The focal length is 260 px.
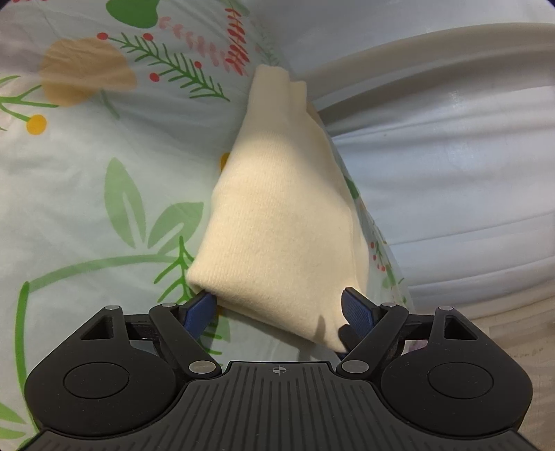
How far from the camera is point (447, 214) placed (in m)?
0.510

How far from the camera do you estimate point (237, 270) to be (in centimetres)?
14.8

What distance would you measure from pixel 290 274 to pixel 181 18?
0.908ft

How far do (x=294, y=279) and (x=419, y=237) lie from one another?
21.00 inches

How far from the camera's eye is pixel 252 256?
6.15 inches

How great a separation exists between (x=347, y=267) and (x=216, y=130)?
17.9cm

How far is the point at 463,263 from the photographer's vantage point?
1.865ft

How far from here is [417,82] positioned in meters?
0.340

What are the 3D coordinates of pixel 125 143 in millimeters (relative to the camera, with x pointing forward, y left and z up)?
(138, 98, 55)

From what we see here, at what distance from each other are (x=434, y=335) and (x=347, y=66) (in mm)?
418

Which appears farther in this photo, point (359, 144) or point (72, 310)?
point (359, 144)

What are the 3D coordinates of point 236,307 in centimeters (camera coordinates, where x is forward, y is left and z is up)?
(16.6, 2.8, -5.2)

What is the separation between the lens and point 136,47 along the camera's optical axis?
0.147 metres

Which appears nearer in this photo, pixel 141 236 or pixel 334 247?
pixel 141 236

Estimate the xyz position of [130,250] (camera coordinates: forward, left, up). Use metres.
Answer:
(0.132, 0.085, -0.012)

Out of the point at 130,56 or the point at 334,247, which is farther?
the point at 334,247

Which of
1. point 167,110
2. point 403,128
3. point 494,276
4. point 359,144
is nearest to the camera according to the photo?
point 167,110

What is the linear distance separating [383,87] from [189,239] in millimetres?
401

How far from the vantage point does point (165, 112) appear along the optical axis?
0.551ft

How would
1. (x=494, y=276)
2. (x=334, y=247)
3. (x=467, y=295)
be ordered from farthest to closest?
(x=467, y=295) → (x=494, y=276) → (x=334, y=247)

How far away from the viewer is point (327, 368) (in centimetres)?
6.1

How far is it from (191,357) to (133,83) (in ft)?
0.601

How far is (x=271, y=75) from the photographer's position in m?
0.270
